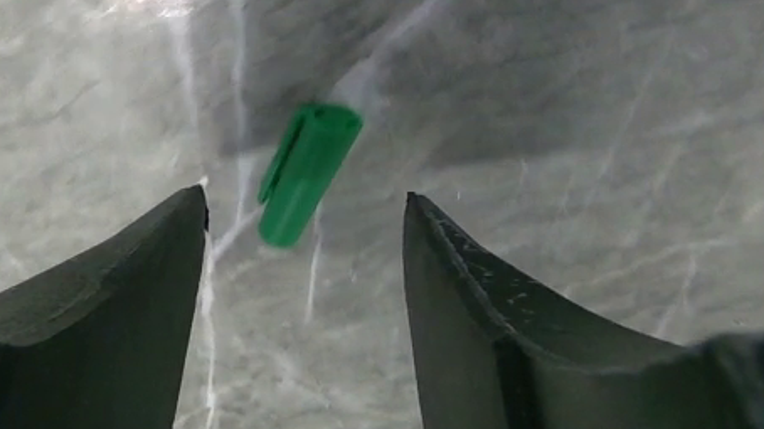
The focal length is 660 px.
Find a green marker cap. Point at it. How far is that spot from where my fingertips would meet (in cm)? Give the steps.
Where the fingertips would meet: at (303, 207), depth ≈ 14.9 cm
Green marker cap: at (307, 172), depth ≈ 15.5 cm
Ahead = object depth - fingertip depth = 15.5 - 14.9 = 0.6 cm
Right of the fingertips ≈ 0.1 cm
Down from the fingertips ≈ -0.7 cm
Total distance = √(ahead² + right² + down²) = √(0.6² + 0.1² + (-0.7)²) = 0.9 cm
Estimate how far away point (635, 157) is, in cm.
15.8
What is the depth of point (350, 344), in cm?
20.3
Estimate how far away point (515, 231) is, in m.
0.17
